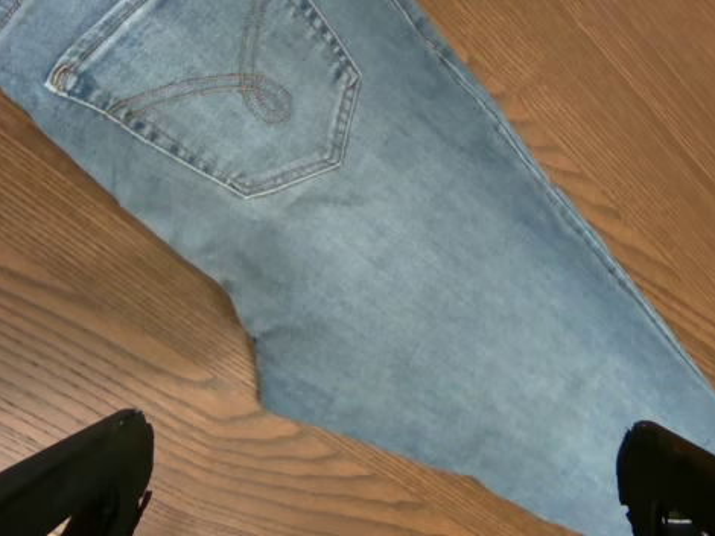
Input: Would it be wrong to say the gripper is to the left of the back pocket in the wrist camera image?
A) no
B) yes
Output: B)
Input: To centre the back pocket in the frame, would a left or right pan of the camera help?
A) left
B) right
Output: A)
